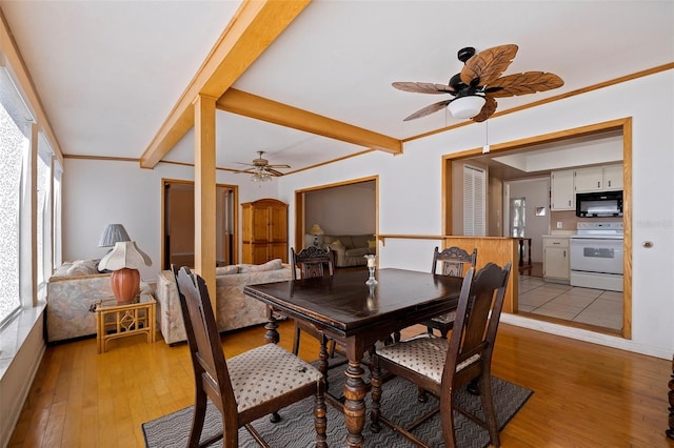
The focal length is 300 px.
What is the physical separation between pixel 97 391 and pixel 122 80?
2.50m

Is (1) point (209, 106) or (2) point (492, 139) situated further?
(2) point (492, 139)

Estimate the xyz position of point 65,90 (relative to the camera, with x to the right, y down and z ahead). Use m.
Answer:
(-2.56, -1.26, 2.83)

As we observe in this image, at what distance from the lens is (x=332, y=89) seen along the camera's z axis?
2855 mm

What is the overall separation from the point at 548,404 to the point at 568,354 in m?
1.00

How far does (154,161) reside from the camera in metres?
5.21

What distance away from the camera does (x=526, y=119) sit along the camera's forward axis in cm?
331

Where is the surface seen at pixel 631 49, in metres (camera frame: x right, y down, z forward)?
(2.23, -1.32, 2.27)

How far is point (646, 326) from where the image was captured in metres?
2.61

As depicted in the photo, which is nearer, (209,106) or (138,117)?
(209,106)

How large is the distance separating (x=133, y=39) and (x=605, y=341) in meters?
4.64

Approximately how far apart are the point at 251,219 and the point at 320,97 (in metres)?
4.14

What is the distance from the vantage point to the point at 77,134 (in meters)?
4.12

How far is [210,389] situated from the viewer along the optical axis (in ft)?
4.28

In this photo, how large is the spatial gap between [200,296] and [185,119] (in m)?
2.76

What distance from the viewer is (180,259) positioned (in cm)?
916

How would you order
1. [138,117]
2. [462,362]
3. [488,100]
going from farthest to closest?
[138,117], [488,100], [462,362]

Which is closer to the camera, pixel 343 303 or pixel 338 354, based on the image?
pixel 343 303

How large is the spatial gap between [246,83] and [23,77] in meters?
1.66

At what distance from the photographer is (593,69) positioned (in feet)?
8.39

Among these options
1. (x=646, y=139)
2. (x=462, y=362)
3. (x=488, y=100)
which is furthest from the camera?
(x=646, y=139)

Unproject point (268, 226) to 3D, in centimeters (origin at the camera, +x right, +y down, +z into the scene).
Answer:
(-157, 6, 680)

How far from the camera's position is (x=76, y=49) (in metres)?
2.17
